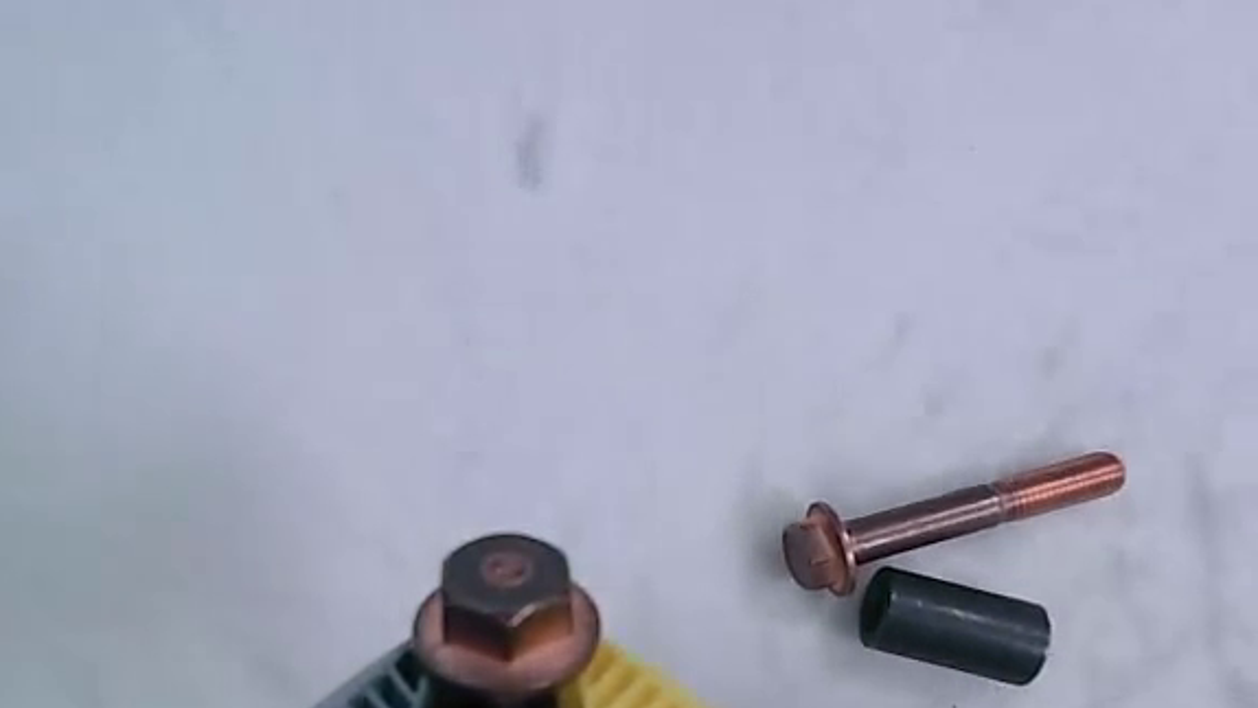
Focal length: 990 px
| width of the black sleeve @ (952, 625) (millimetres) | 18 |
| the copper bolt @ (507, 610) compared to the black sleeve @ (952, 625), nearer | copper bolt |
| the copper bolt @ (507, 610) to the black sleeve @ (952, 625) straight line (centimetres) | 13.1 |
